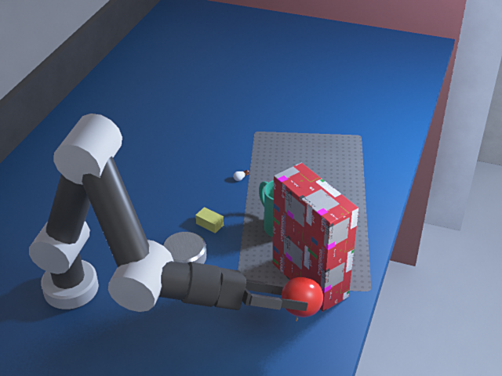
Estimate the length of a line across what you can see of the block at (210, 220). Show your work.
Real size ≈ 5.4 cm
Edge pixels: (197, 214), (221, 226)
Size in pixels = √((221 - 197)² + (226 - 214)²) = 27 px
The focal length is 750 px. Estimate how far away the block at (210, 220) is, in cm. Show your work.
Depth = focal length · real size / size in pixels = 750 · 5.4 / 27 = 150.0 cm
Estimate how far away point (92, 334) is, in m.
1.32
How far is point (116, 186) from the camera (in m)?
1.14
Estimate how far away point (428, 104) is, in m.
1.86
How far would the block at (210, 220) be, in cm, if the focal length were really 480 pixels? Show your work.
Depth = focal length · real size / size in pixels = 480 · 5.4 / 27 = 96.0 cm
